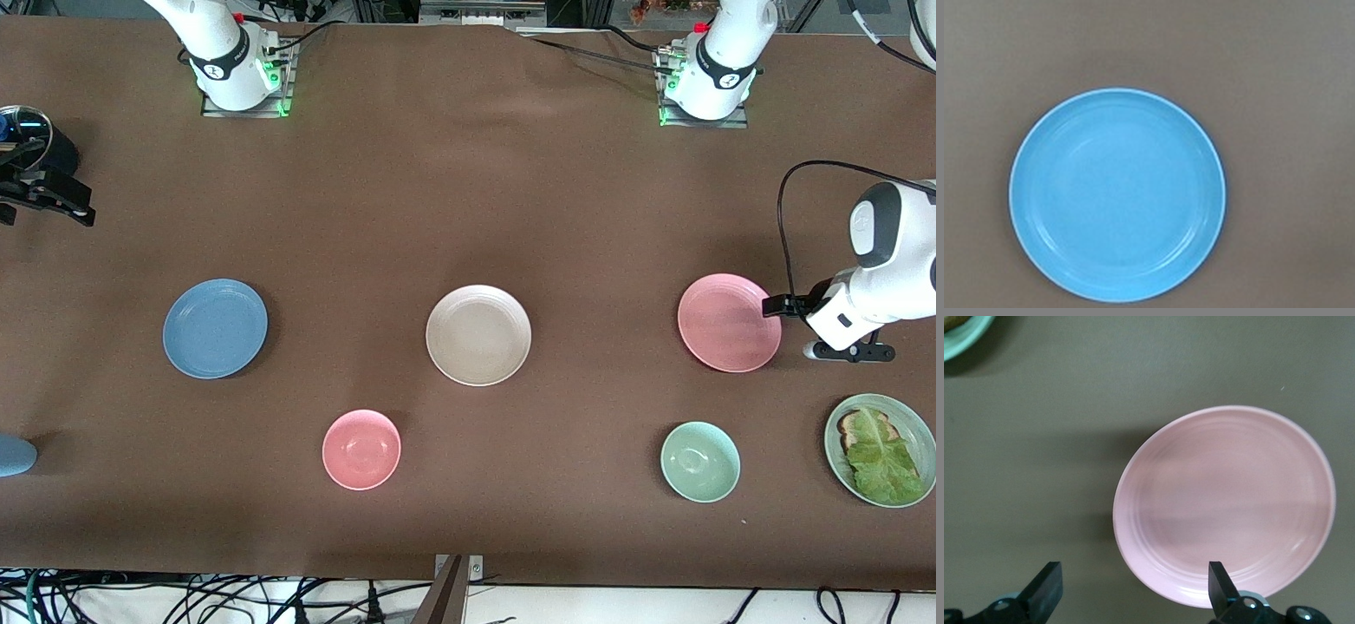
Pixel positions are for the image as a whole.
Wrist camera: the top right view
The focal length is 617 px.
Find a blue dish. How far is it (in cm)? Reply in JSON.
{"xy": [1117, 194], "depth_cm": 58.5}
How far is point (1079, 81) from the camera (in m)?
0.570
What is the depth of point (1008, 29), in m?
0.561
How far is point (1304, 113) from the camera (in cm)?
57.6
